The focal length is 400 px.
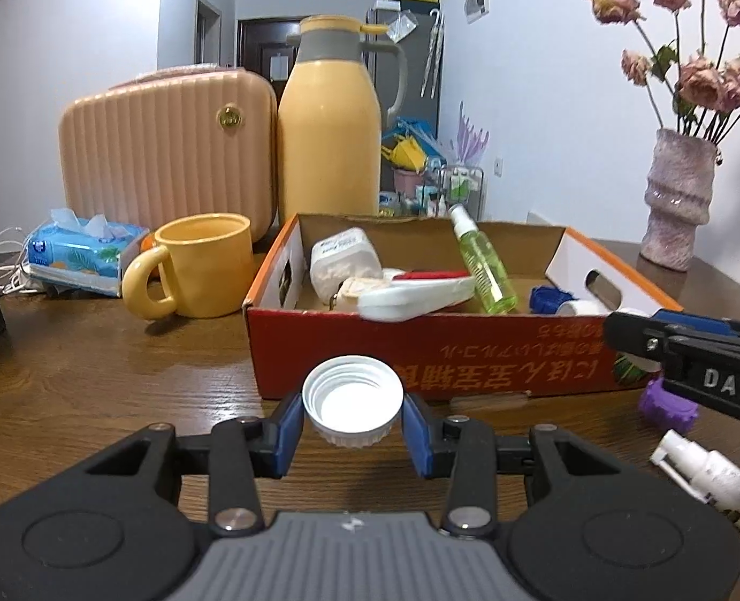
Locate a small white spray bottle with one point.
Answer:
[710, 478]

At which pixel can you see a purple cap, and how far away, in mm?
[668,410], 225 mm

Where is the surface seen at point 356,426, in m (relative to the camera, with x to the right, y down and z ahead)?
(-0.005, 0.047, 0.145)

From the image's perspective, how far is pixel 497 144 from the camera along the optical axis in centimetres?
182.9

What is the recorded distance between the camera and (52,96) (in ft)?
6.29

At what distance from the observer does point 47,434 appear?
0.20m

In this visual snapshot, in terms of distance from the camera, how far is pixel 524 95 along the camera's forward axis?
150.5cm

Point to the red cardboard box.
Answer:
(408, 353)

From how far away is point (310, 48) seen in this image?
0.43 metres

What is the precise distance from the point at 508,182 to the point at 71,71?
2.94m

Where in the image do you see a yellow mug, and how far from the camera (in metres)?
(201, 274), 0.331 metres

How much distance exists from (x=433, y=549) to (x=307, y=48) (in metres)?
0.52

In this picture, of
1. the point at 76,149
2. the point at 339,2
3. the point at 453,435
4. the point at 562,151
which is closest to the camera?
the point at 453,435

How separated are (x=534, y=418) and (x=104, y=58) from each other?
306.0cm

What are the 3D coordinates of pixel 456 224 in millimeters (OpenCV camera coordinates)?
(92, -81, 414)

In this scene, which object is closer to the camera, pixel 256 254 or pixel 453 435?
pixel 453 435

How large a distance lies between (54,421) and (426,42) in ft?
10.40

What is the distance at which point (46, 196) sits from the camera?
2.23 meters

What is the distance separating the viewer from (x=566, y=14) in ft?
3.44

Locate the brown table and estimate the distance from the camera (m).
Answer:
(89, 375), 0.260 m

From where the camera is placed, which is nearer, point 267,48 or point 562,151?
point 562,151

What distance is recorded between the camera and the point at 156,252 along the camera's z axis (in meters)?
0.31

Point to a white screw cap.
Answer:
(353, 399)
